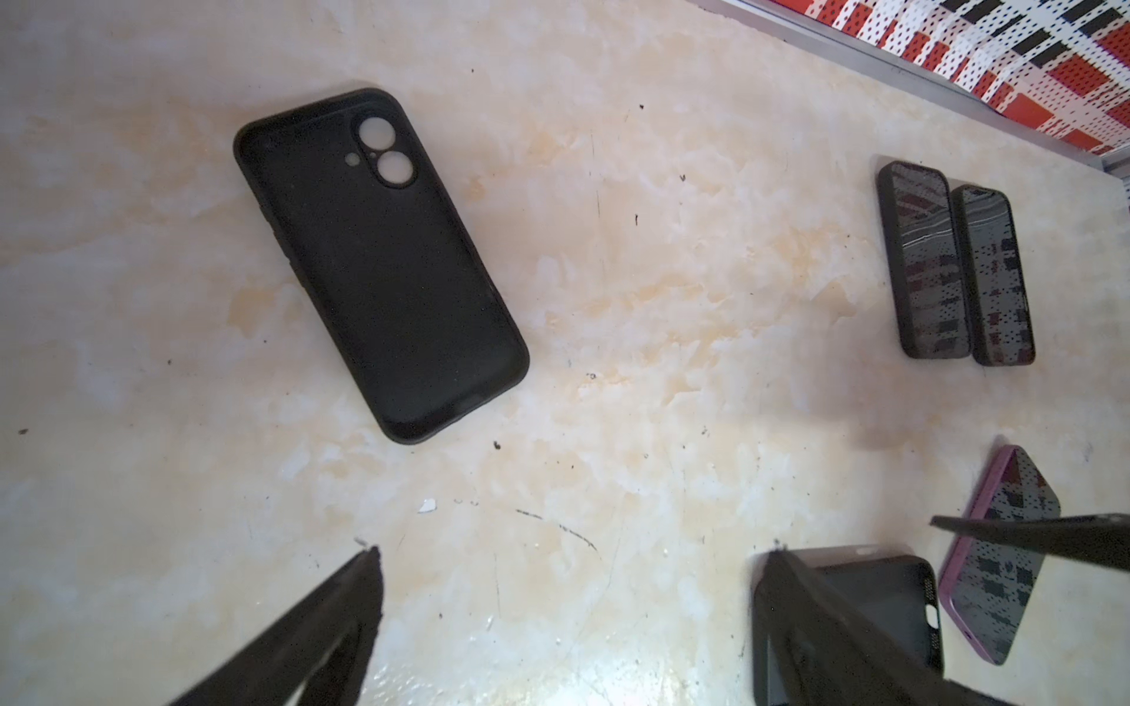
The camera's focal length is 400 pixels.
**Question:** Do you know how wide the black phone case at pixel (378,248) is, in centimetres? Tell me briefly.
**Answer:** In reality, the black phone case at pixel (378,248) is 7.6 cm wide.

**Question:** Find the distance between the black phone case at pixel (378,248) and the camera. Give it in centimetres. Tell me briefly.
**Answer:** The black phone case at pixel (378,248) is at a depth of 18.9 cm.

